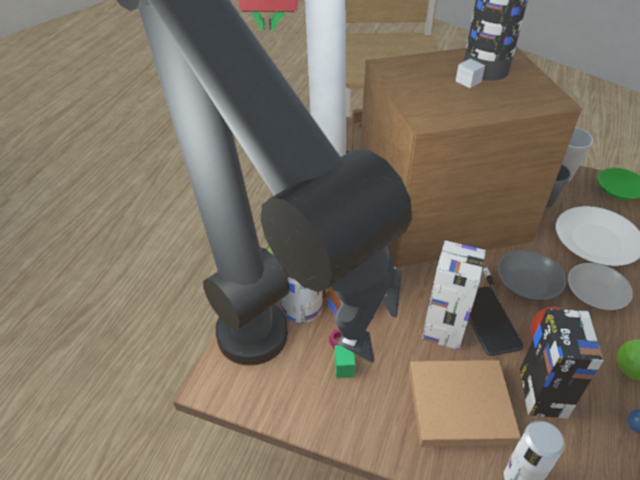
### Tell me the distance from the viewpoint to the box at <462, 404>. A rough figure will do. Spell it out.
Ninety-five centimetres.

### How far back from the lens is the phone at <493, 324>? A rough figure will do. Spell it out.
One hundred nine centimetres.

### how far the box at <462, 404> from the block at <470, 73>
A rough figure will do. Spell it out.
Fifty-eight centimetres.

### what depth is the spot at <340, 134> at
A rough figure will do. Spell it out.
One hundred eight centimetres.

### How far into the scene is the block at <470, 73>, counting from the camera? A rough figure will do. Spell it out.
One hundred six centimetres.

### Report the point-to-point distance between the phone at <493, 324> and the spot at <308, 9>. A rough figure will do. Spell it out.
Sixty-four centimetres.

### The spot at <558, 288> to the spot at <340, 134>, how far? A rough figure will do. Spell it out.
Fifty-two centimetres.

